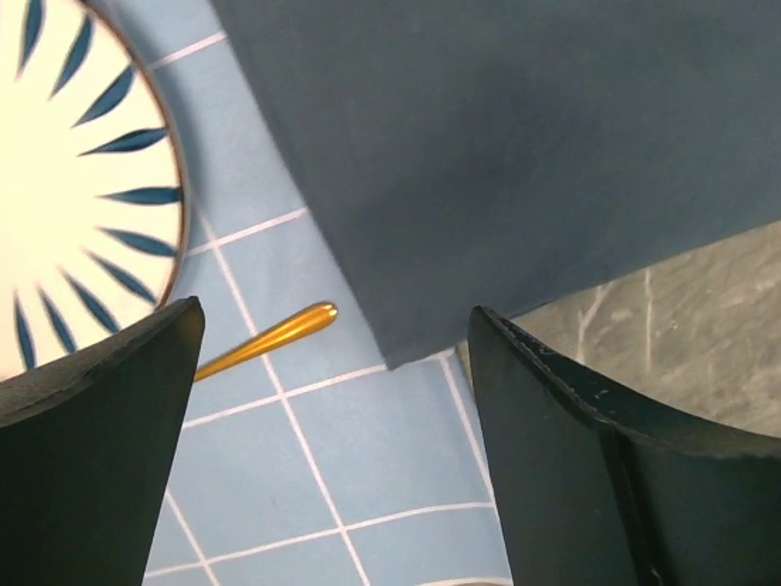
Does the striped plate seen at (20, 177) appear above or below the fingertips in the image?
In the image, the striped plate seen at (20, 177) is above the fingertips.
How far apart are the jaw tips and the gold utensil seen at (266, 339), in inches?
The fingertips are 4.8 inches from the gold utensil seen at (266, 339).
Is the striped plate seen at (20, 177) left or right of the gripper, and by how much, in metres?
Maybe 0.150 metres left.
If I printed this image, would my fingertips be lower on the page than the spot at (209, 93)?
Yes.
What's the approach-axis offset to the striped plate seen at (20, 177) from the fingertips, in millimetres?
103 millimetres.
